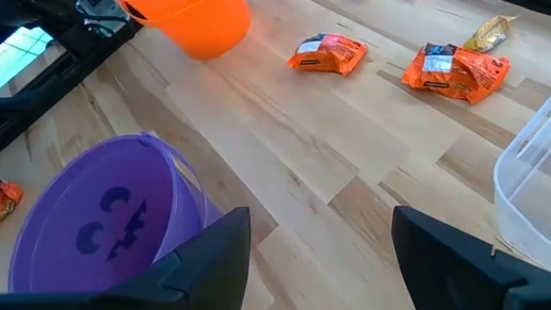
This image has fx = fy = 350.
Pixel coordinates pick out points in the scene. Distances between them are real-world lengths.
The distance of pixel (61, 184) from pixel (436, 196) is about 0.308 m.
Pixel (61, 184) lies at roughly 0.294 m from the camera.
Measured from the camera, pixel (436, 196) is 0.275 m away.
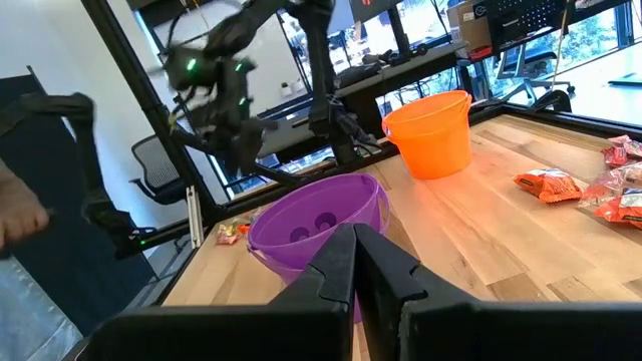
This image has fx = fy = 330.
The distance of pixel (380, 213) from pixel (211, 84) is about 0.379 m.
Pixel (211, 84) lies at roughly 0.542 m from the camera.
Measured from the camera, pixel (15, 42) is 2.407 m away.
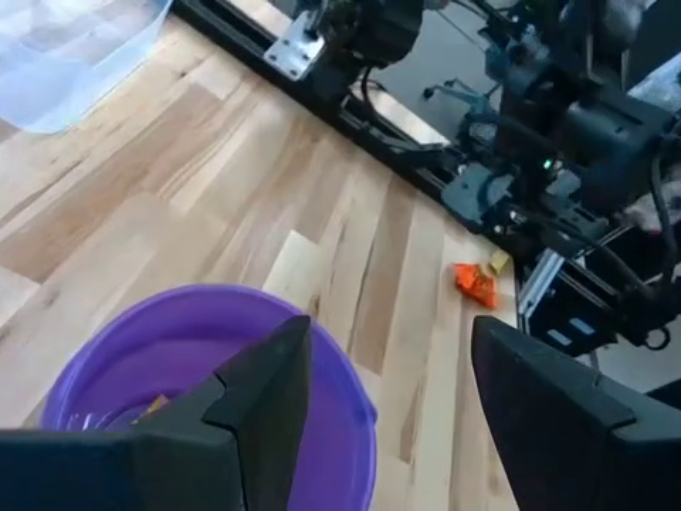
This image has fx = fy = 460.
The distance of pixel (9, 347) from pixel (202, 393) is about 0.277 m.
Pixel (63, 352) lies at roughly 0.291 m from the camera.
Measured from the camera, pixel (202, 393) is 0.068 m away.
